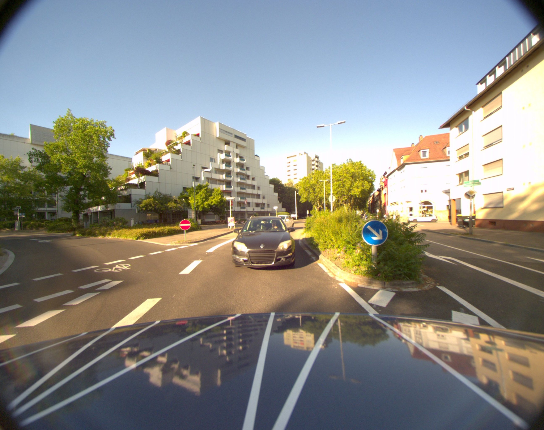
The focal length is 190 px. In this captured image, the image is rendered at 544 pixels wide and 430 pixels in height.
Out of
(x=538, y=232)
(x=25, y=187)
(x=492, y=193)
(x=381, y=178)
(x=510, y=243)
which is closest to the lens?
(x=510, y=243)

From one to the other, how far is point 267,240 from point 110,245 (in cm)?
1153

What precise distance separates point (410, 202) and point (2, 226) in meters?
73.7

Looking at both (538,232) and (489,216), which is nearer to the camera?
(538,232)

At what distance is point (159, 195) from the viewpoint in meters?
34.7

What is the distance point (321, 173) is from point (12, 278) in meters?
50.9

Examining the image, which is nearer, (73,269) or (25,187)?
(73,269)

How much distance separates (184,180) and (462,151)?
46.2m

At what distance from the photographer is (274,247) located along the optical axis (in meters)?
4.95

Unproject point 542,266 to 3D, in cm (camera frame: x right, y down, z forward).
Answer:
(865, 157, 613)

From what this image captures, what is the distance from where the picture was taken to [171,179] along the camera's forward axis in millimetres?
40712

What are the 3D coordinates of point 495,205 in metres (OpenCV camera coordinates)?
(19.48, -1.05, 16.72)

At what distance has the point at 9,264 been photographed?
7.51 metres

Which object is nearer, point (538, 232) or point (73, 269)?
point (73, 269)

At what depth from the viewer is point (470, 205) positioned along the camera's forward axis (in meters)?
19.7

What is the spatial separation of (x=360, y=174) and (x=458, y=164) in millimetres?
21422

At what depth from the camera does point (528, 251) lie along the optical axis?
8.39 metres

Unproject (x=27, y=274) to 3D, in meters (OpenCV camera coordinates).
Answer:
(-7.60, 1.78, 5.91)

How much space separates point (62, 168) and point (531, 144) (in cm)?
4793

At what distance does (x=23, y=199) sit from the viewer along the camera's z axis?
4346cm

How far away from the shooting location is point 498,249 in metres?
9.14

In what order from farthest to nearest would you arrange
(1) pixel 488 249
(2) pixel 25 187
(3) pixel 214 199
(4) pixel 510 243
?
(2) pixel 25 187 → (3) pixel 214 199 → (4) pixel 510 243 → (1) pixel 488 249

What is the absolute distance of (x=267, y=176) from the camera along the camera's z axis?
6617cm
